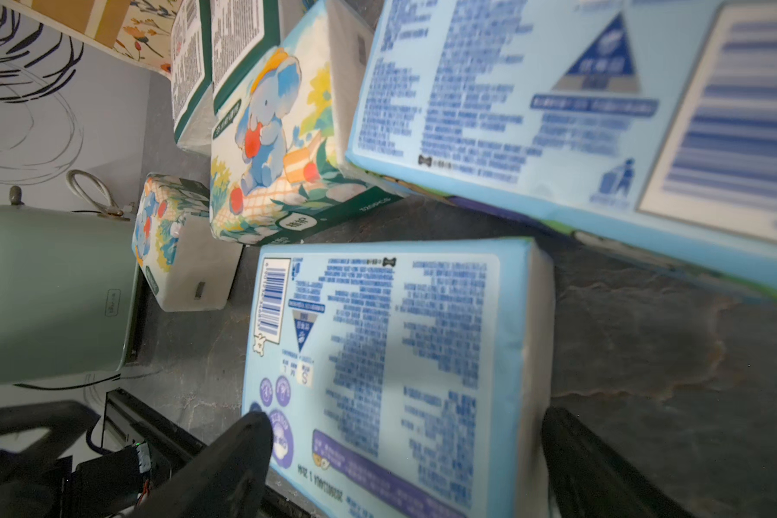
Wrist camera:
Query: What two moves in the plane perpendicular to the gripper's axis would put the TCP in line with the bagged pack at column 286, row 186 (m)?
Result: 0.062 to the left; 0.053 up
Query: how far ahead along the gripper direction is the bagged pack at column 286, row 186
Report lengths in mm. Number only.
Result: 83
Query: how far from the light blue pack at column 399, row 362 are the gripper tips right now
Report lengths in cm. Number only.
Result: 2.1
